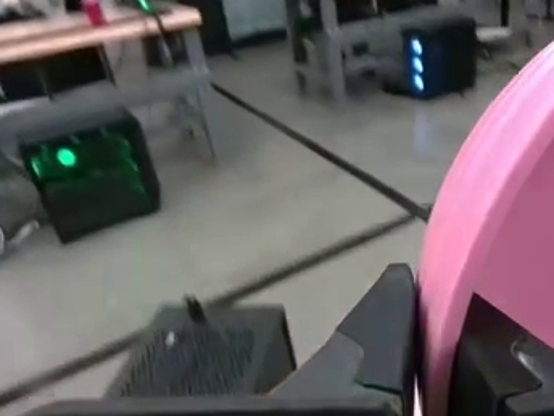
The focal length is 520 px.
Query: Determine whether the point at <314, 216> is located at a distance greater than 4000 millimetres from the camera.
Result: no
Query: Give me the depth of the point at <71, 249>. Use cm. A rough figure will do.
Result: Maybe 244 centimetres.
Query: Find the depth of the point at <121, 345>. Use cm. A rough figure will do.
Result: About 180 centimetres.
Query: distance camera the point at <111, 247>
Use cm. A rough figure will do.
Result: That's 238 centimetres.
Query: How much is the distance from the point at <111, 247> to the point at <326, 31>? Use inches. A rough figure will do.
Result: Somewhere around 66 inches.
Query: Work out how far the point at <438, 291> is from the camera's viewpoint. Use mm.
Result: About 80 millimetres from the camera.
